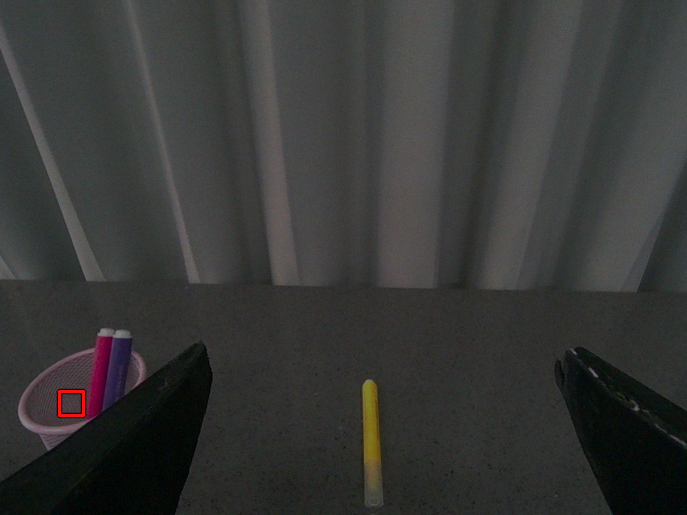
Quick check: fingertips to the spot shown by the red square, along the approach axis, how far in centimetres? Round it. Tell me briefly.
18 centimetres.
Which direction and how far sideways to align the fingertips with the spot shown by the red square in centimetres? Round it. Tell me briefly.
I'd say 24 centimetres left.
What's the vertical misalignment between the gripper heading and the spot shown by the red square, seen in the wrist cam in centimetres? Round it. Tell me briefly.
Moving 22 centimetres down aligns it.
